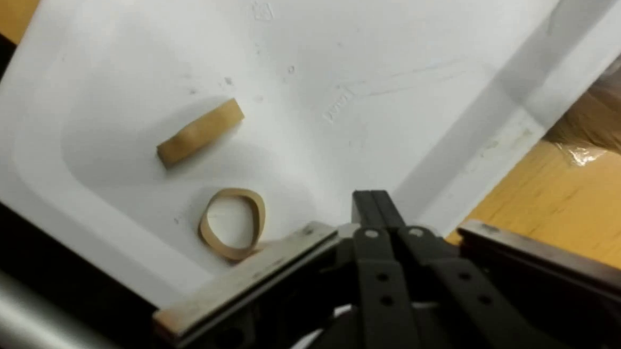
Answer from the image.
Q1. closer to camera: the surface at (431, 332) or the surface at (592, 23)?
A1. The surface at (431, 332)

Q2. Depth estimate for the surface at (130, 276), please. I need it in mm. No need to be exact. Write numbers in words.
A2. Two hundred fifty-eight millimetres

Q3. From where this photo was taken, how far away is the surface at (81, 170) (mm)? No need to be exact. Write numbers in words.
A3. Two hundred thirty-nine millimetres

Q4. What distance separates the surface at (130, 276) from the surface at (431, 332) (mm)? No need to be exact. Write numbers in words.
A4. Two hundred twenty-nine millimetres

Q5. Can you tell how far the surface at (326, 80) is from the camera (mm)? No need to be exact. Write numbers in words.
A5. Two hundred twenty-one millimetres

